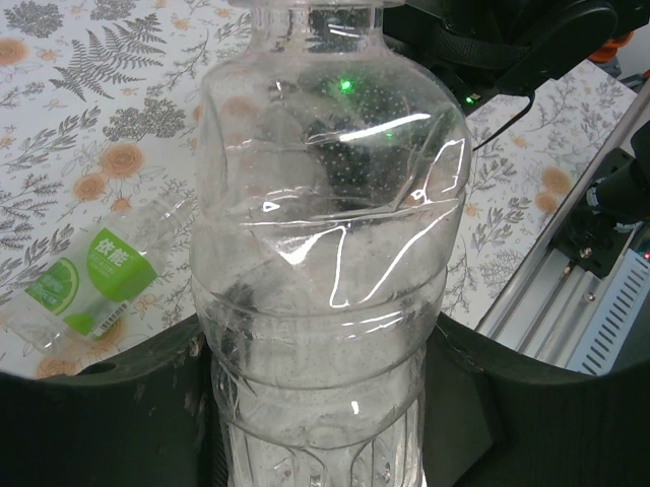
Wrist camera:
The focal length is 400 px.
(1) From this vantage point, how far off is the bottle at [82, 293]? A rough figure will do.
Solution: 12 in
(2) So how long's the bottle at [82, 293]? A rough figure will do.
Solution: 7 in
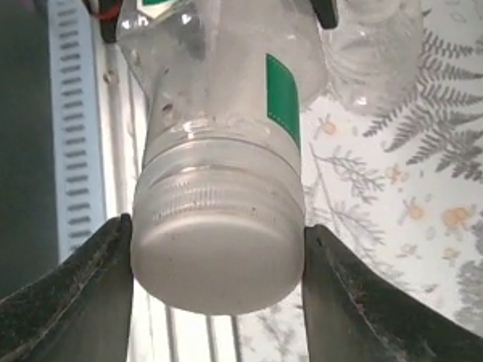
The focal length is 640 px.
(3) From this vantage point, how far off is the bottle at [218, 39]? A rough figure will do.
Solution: 7 in
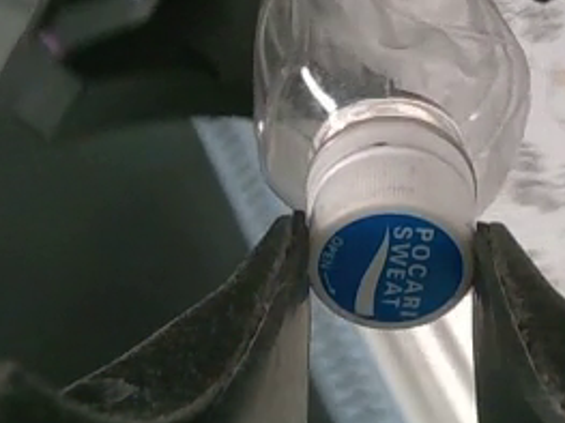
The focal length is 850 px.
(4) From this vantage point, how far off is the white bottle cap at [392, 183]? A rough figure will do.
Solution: 5 in
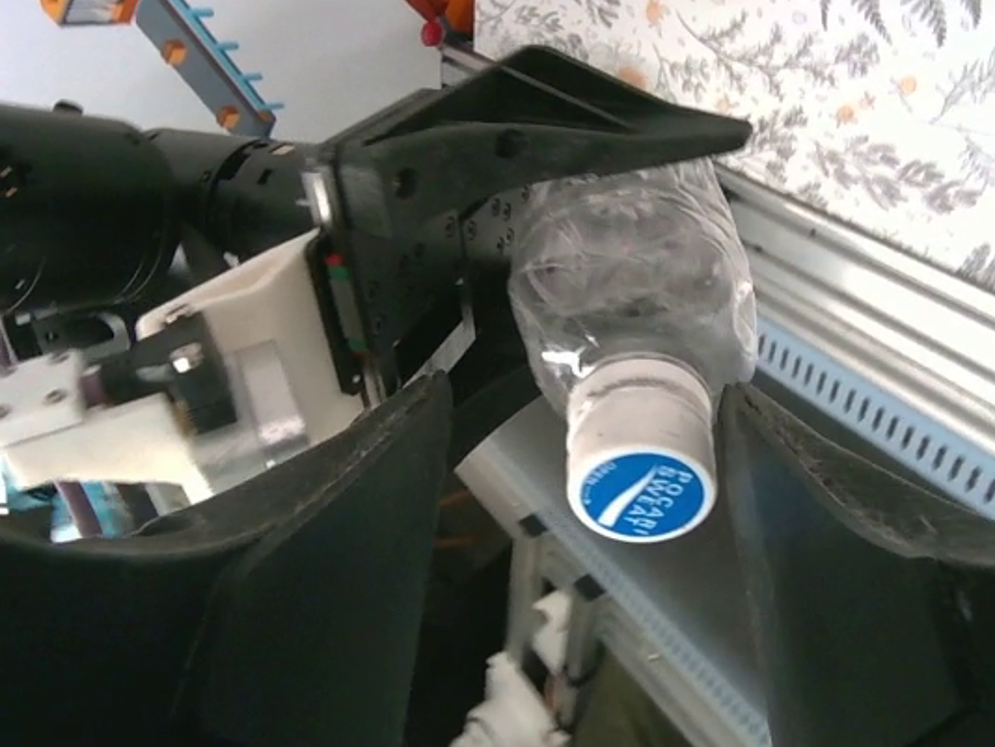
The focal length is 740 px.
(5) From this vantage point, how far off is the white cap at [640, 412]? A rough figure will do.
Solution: 6 in
